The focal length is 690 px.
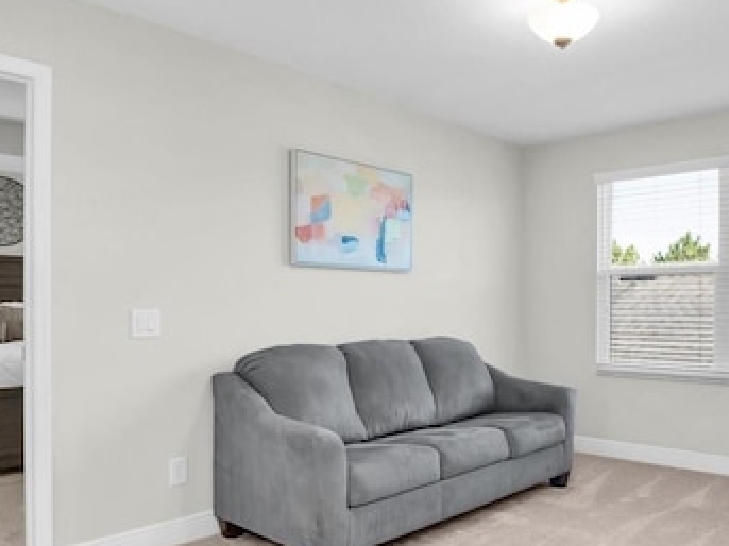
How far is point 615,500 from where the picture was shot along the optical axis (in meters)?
3.73

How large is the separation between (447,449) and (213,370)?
123 cm

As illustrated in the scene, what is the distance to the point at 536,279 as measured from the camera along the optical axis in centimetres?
540

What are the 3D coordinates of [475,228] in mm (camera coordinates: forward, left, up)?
(5103, -839, 330)

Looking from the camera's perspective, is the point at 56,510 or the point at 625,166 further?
the point at 625,166

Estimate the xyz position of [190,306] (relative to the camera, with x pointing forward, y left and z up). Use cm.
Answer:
(344, 83, -17)

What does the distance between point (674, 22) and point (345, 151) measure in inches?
76.5

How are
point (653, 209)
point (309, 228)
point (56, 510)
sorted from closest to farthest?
1. point (56, 510)
2. point (309, 228)
3. point (653, 209)

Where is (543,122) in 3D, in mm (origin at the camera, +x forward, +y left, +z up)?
(4793, -1270, 1062)

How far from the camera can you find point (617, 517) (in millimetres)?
3435

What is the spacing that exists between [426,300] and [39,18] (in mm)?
2693

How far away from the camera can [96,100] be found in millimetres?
3175

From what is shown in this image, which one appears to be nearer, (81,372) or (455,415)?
(81,372)

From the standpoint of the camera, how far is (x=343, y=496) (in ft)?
9.13

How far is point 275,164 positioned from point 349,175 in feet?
1.67

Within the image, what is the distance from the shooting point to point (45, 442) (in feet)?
9.70

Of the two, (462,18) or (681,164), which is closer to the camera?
(462,18)

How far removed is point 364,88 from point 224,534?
2615 mm

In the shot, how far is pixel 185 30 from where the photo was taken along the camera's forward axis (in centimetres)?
344

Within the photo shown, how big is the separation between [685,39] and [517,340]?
2797 mm

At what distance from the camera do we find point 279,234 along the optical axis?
383 cm

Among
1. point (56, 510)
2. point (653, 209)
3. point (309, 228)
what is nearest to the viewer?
point (56, 510)

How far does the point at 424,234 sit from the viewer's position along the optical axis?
469 centimetres
